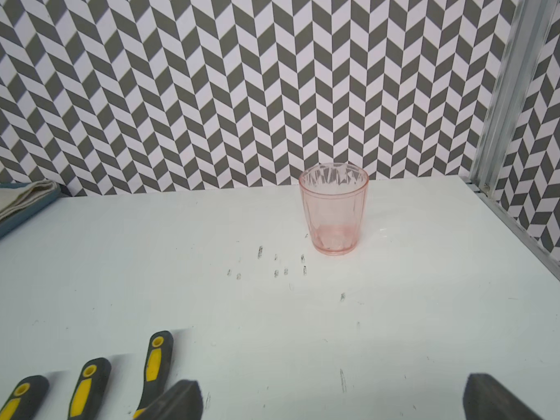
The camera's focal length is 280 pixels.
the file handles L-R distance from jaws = 163 millimeters to the left
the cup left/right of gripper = Right
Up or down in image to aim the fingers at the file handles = Down
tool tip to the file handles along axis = 59 millimeters
